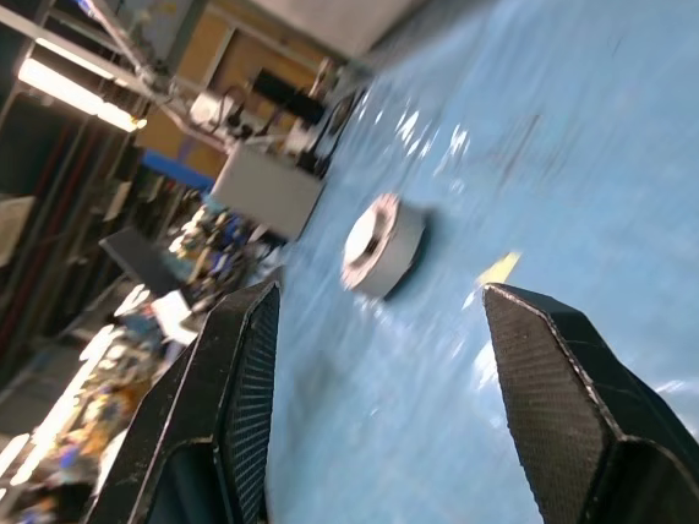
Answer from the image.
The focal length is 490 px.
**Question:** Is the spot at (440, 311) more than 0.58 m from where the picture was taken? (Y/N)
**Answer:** N

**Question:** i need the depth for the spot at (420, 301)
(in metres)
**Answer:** 0.35

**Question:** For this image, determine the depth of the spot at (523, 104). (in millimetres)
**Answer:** 352

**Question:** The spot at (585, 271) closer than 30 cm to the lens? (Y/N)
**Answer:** Y

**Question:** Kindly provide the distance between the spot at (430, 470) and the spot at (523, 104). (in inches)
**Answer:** 10

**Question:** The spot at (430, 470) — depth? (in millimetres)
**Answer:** 259

